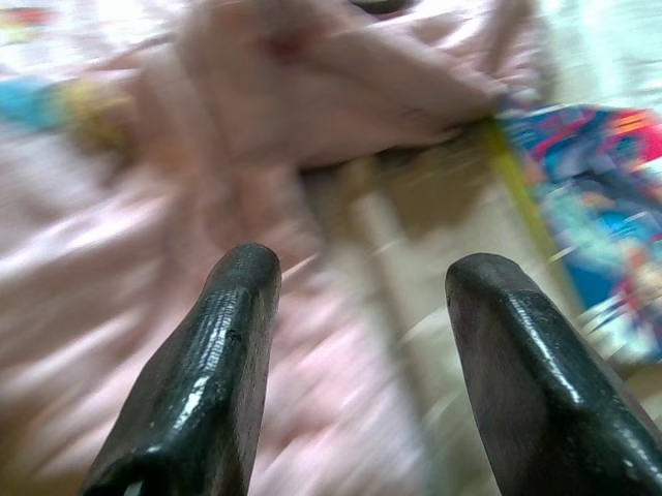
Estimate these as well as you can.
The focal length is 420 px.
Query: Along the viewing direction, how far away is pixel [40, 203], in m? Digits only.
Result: 0.194
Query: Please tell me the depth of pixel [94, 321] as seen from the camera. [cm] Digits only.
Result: 17.9
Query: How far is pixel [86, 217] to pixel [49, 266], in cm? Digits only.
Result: 3.5
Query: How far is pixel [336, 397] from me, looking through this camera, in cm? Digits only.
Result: 18.8
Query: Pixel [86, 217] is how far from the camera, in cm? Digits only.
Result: 20.2
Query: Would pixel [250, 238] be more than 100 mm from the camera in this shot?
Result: Yes
